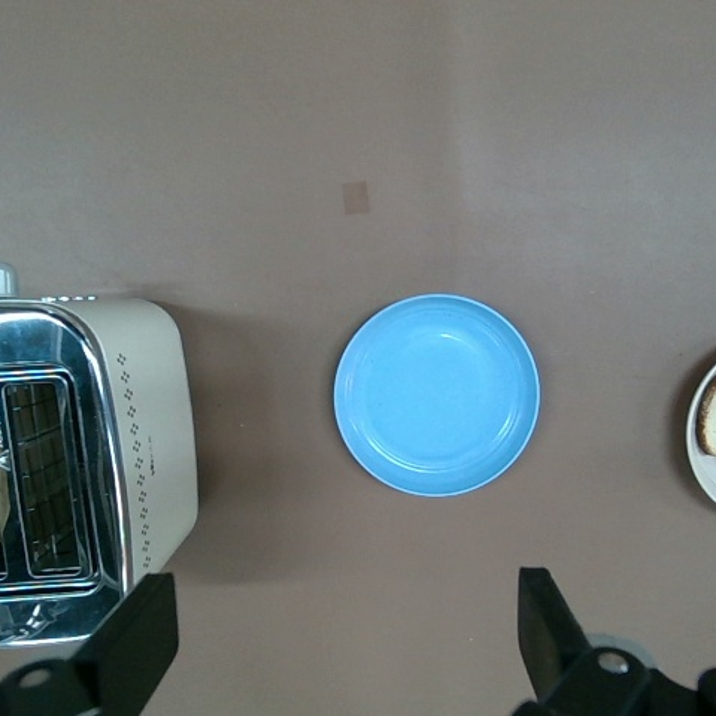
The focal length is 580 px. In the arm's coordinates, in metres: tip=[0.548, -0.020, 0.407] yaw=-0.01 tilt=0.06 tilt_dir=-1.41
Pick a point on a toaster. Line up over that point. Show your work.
Toaster: pixel (76, 379)
Spot straight below the gripper: (374, 368)
Gap right in the picture: about -0.199 m
Gap up in the picture: about 0.023 m
Picture right, in the arm's axes = (cos(yaw), sin(yaw)) = (cos(-0.01), sin(-0.01)) = (1.000, -0.010)
Picture up, in the arm's axes = (-sin(yaw), cos(yaw)) = (0.010, 1.000)
Move = gap right * picture right + gap up * picture up = -0.199 * (1.000, -0.010) + 0.023 * (0.010, 1.000) = (-0.199, 0.025) m
Target = tip + move = (0.548, -0.020) + (-0.199, 0.025) = (0.349, 0.005) m
Length of the move = sqrt((-0.199)^2 + 0.025^2) = 0.201 m
Already lined up (within 0.02 m)? 0.201 >= 0.02, so no
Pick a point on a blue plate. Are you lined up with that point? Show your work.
Blue plate: pixel (437, 399)
Spot straight below the gripper: (374, 368)
Gap right in the picture: about 0.062 m
Gap up in the picture: about -0.031 m
Picture right, in the arm's axes = (cos(yaw), sin(yaw)) = (cos(-0.01), sin(-0.01)) = (1.000, -0.010)
Picture up, in the arm's axes = (-sin(yaw), cos(yaw)) = (0.010, 1.000)
Move = gap right * picture right + gap up * picture up = 0.062 * (1.000, -0.010) + (-0.031) * (0.010, 1.000) = (0.062, -0.032) m
Target = tip + move = (0.548, -0.020) + (0.062, -0.032) = (0.610, -0.052) m
Length of the move = sqrt(0.062^2 + (-0.032)^2) = 0.070 m
Lined up (within 0.02 m)? 0.070 >= 0.02, so no
